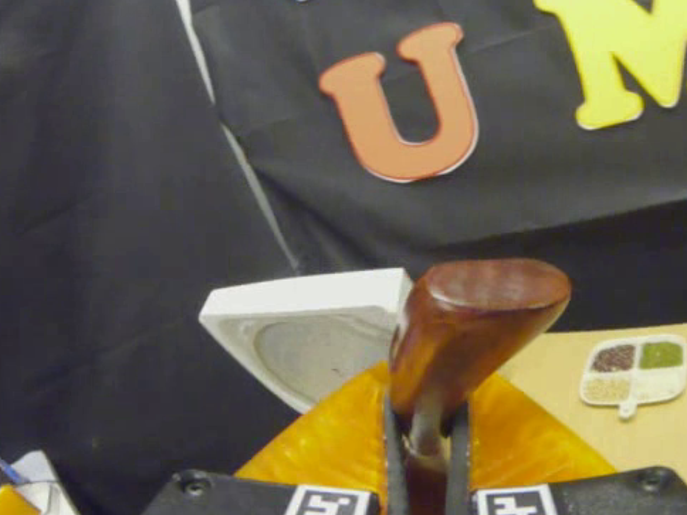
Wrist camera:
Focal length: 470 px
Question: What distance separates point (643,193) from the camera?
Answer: Around 64.8 centimeters.

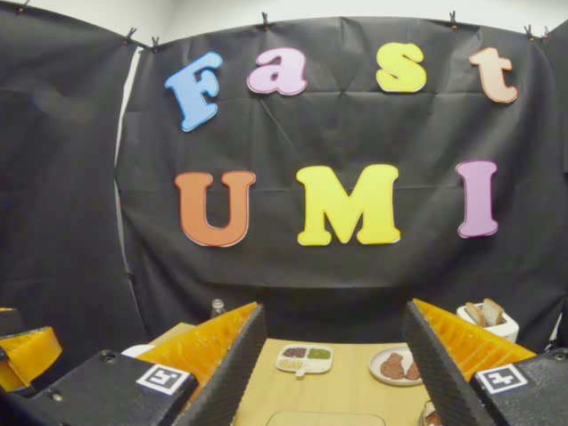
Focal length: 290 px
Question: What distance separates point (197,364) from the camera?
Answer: Around 9.3 centimeters.

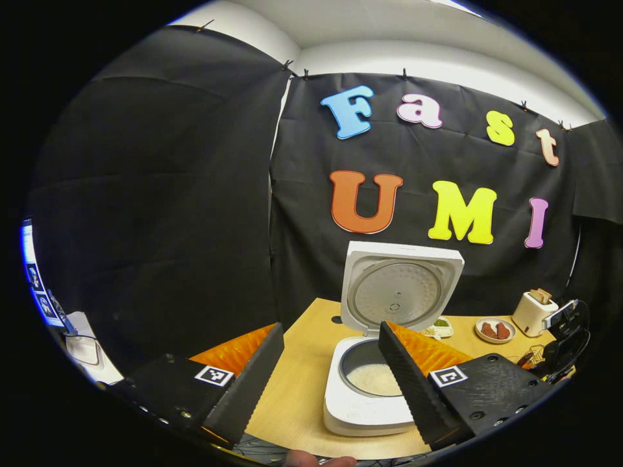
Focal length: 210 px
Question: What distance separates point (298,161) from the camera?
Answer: Around 92.0 centimeters.

